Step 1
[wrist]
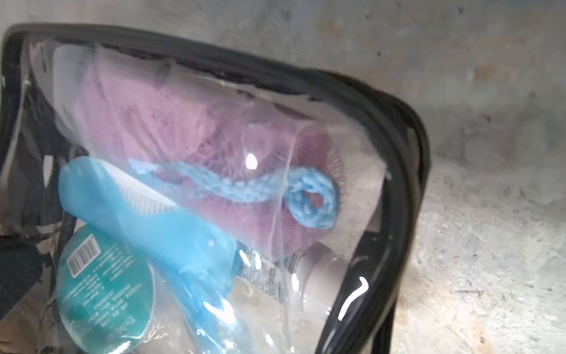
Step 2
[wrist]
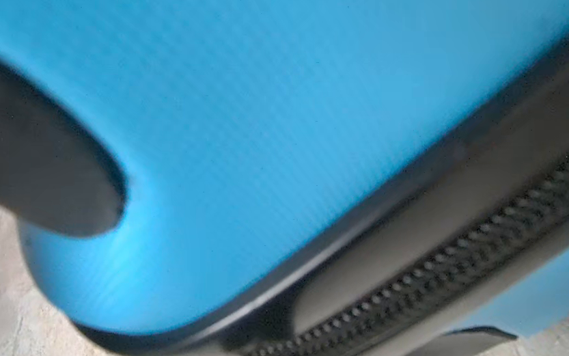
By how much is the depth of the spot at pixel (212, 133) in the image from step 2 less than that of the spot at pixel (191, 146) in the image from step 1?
42 millimetres
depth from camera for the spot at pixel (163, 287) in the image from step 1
~140 millimetres
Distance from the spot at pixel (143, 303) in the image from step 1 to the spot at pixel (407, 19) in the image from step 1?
~177 millimetres
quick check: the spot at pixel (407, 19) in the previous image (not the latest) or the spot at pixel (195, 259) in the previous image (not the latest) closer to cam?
The spot at pixel (195, 259) in the previous image (not the latest)
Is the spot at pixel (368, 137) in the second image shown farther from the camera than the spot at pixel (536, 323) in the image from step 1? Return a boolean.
False
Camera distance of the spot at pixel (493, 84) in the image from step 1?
~140 millimetres
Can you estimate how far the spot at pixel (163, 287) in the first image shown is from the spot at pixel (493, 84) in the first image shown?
~169 millimetres
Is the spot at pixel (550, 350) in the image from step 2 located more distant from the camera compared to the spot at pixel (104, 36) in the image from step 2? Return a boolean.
True
